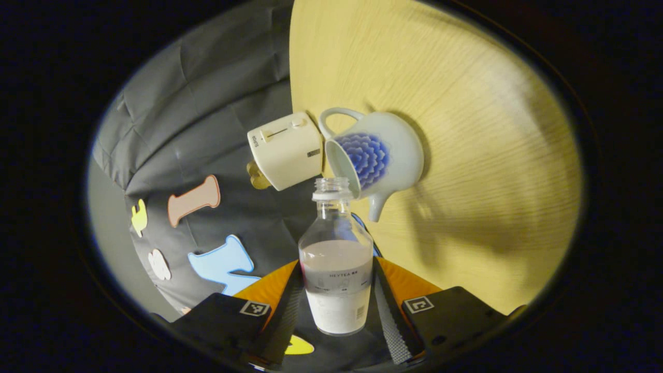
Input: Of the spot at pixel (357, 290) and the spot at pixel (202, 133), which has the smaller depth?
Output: spot at pixel (357, 290)
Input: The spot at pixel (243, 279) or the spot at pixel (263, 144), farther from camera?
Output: spot at pixel (243, 279)
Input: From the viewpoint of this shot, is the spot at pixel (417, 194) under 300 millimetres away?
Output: yes
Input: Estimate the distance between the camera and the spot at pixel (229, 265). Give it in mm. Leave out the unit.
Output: 464
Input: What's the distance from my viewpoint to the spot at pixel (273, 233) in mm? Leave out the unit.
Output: 521
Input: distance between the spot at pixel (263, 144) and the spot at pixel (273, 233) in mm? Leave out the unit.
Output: 351
